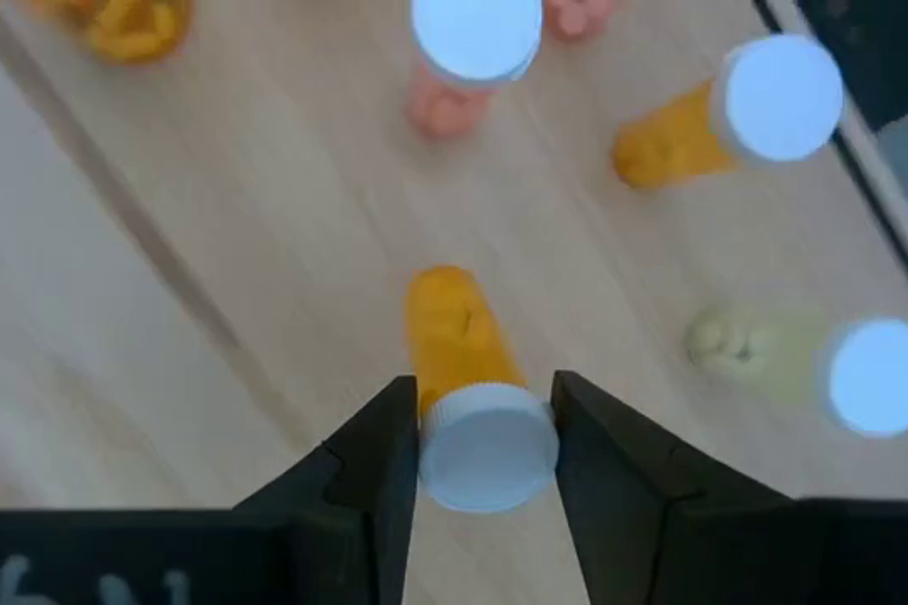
Input: Pushing the orange bottle at column 130, row 31 in a straight line until it touches the white cap at column 490, row 439: which way does the orange bottle at column 130, row 31 travel in the camera's view, right or left?
[1] right
[2] left
Output: 1
Input: Consider two claims. First: the orange bottle at column 130, row 31 is farther from the lens than the white cap at column 490, row 439. Second: the white cap at column 490, row 439 is farther from the lens than the orange bottle at column 130, row 31. Which one is wrong, the first claim or the second claim?
[1] the second claim
[2] the first claim
Output: 1
Input: Suppose the camera were aimed squarely at the orange bottle at column 130, row 31. Which way, left or right, should it pan to center the white cap at column 490, row 439?
[1] right
[2] left
Output: 1
